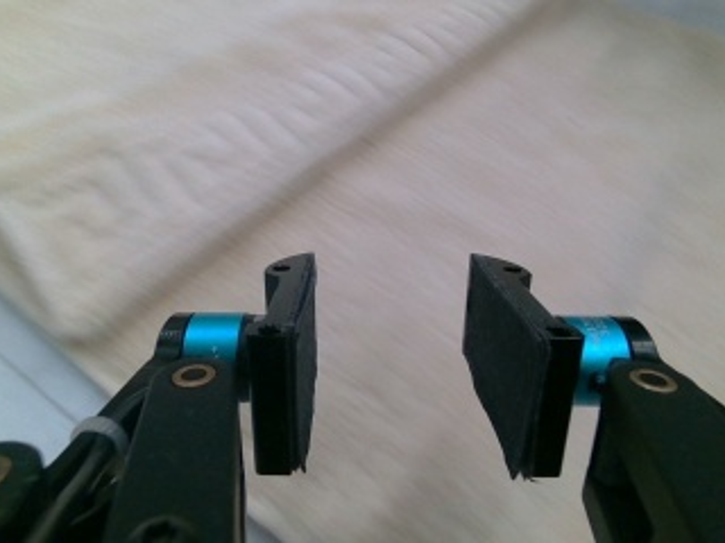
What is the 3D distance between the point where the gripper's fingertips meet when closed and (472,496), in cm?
7.1

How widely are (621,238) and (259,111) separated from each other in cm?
16.6

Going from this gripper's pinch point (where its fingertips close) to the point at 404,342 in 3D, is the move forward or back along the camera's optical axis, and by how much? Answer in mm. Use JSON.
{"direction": "forward", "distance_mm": 55}

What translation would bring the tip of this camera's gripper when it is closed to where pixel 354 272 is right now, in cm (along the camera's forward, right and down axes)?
(6.9, -0.9, -0.7)

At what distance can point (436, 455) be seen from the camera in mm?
150

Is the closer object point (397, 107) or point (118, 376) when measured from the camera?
point (118, 376)

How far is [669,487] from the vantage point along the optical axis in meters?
0.05

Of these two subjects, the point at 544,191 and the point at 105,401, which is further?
the point at 544,191

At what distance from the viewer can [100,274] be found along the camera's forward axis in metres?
0.17

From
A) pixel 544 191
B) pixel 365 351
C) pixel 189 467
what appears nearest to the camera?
pixel 189 467

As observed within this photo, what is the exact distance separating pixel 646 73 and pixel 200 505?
0.31 metres

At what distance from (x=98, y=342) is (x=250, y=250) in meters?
0.06

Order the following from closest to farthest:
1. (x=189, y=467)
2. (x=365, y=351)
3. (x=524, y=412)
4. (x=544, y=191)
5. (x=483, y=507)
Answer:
1. (x=189, y=467)
2. (x=524, y=412)
3. (x=483, y=507)
4. (x=365, y=351)
5. (x=544, y=191)

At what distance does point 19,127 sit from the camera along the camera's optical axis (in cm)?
20.4

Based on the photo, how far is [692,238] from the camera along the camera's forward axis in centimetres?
21.0

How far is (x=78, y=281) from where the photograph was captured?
16.8 centimetres

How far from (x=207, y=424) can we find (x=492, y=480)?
4.49 inches

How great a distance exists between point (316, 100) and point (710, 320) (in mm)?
187

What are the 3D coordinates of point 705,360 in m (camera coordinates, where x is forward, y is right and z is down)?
(0.178, 0.122, 0.032)

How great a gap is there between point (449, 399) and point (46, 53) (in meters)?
0.25

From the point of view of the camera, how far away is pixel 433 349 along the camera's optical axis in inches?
6.65

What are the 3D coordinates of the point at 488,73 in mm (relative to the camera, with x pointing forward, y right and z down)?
(258, 65, -103)

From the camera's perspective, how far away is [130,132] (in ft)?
0.69

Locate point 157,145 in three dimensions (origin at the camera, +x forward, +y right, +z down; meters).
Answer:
(0.207, -0.088, -0.054)

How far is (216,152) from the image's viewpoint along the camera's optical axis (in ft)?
0.68

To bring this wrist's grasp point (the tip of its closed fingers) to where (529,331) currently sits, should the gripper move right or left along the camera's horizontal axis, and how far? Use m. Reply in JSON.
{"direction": "right", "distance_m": 0.021}
